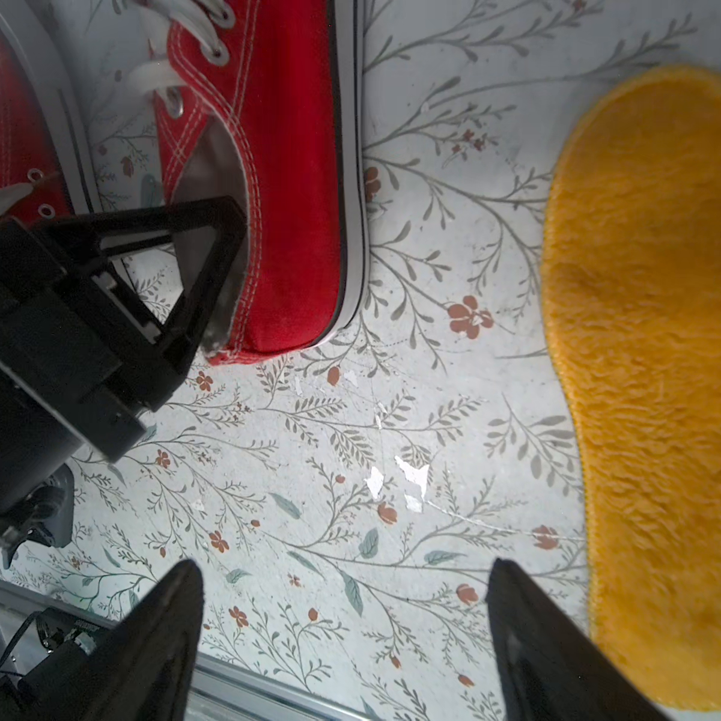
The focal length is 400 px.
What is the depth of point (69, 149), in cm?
25.5
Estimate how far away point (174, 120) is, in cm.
15.5
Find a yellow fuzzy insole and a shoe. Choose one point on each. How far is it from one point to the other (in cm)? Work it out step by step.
Yellow fuzzy insole: pixel (686, 276), depth ~ 13.7 cm
Shoe: pixel (249, 73), depth ~ 14.3 cm
Difference in the image plane ~ 16.4 cm
Depth difference = 14.3 - 13.7 = 0.6 cm
Total distance = sqrt(difference in the image plane**2 + depth difference**2) = sqrt(16.4**2 + 0.6**2) = 16.4 cm
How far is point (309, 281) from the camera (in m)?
0.164
